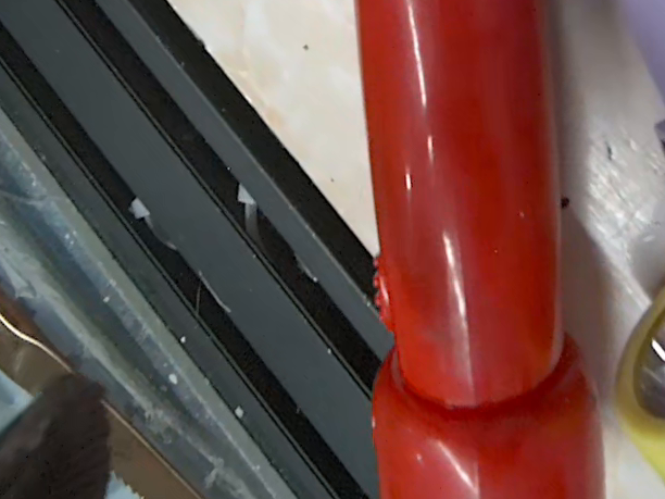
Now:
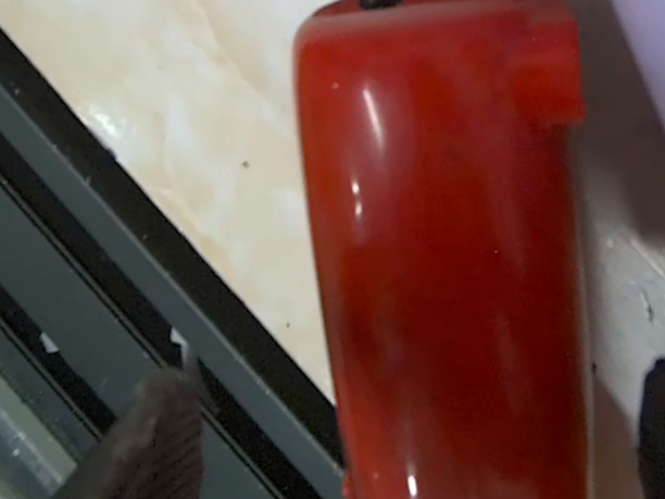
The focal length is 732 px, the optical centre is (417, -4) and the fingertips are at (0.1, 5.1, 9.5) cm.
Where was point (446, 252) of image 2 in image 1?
[454, 69]
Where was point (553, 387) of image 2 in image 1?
[529, 182]
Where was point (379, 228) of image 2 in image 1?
[407, 53]
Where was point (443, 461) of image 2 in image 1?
[453, 233]
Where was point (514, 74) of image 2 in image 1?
out of view
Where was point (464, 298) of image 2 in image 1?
[467, 103]
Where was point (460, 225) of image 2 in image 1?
[465, 47]
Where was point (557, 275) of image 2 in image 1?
[533, 92]
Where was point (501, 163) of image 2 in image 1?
[492, 0]
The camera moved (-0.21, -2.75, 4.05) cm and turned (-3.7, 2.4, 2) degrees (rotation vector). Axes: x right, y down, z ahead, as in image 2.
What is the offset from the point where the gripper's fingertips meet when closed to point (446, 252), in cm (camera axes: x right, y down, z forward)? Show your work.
Same point in image 1: (454, 69)
Lens distortion: small
With the camera's turn undone = (454, 69) rotated by (3.7, -2.4, -2) degrees = (425, 21)
Parallax in y = 21 - 252 = -231 px
Pixels from centre = 21 - (-4) = 25 px
Depth = (focal length * move down - pixels from centre * move ahead) / parallax = (732 * (-2.75) - 25 * 4.05) / (-231) = (-2013 - 101.25) / (-231) = -2114.25 / (-231) = 9.2 cm
Right of the camera ≈ 0.4 cm
Down from the camera ≈ 3.0 cm
From the fingertips = (right, down, depth) - fingertips = (0.4, 3.0, 9.2) - (0.1, 5.1, 9.5) = (0.3, -2.1, -0.3) cm
Would closing now pinch that exact spot? no
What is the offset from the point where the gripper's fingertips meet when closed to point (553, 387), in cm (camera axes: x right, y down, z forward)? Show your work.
Same point in image 1: (529, 182)
Lens distortion: small
With the camera's turn undone = (529, 182) rotated by (3.7, -2.4, -2) degrees = (502, 128)
Parallax in y = 128 - 387 = -259 px
Pixels from centre = 128 - (-4) = 132 px
Depth = (focal length * move down - pixels from centre * move ahead) / parallax = (732 * (-2.75) - 132 * 4.05) / (-259) = (-2013 - 534.6) / (-259) = -2547.6 / (-259) = 9.8 cm
Right of the camera ≈ 1.8 cm
Down from the camera ≈ 4.9 cm
From the fingertips = (right, down, depth) - fingertips = (1.8, 4.9, 9.8) - (0.1, 5.1, 9.5) = (1.7, -0.2, 0.3) cm
Would closing now pinch that exact spot? yes
